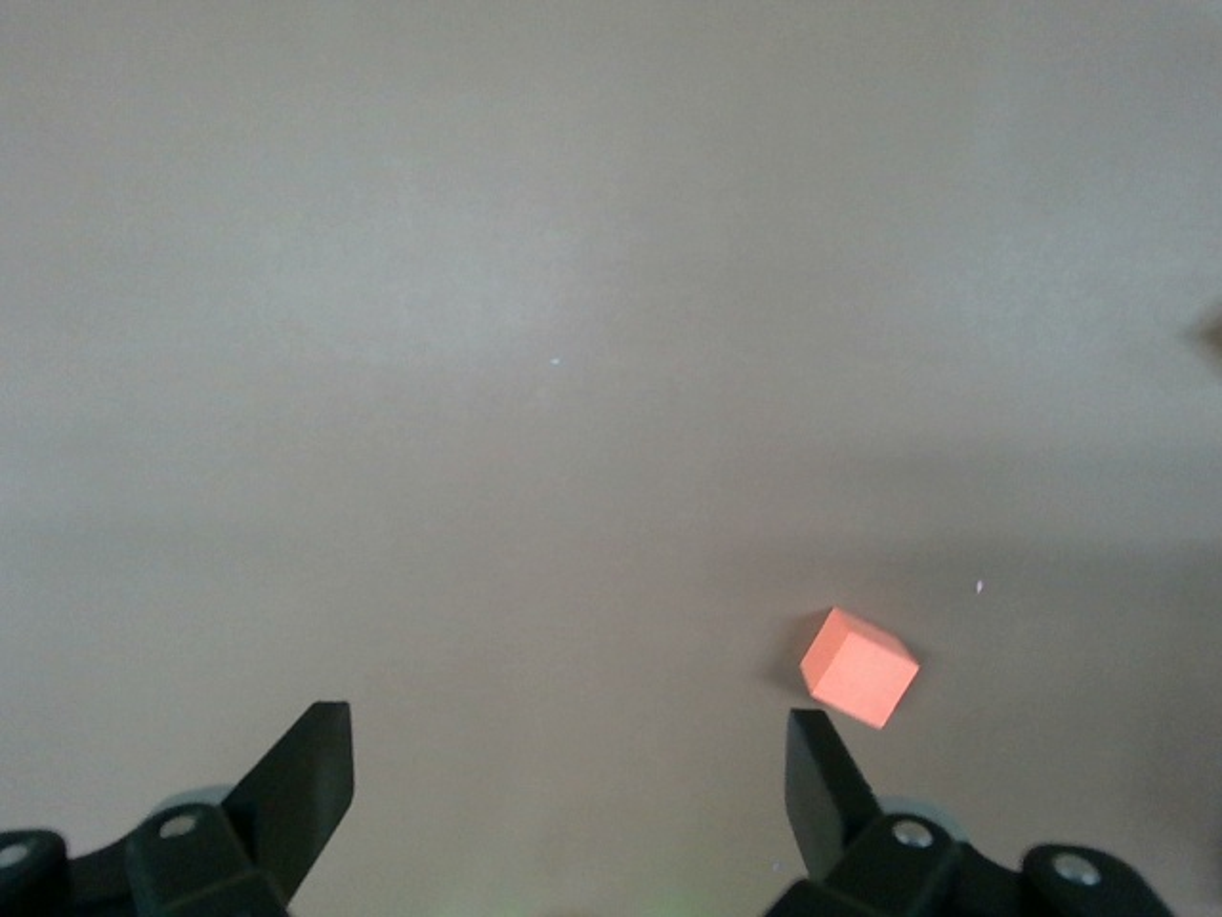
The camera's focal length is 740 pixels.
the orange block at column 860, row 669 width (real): 0.078 metres
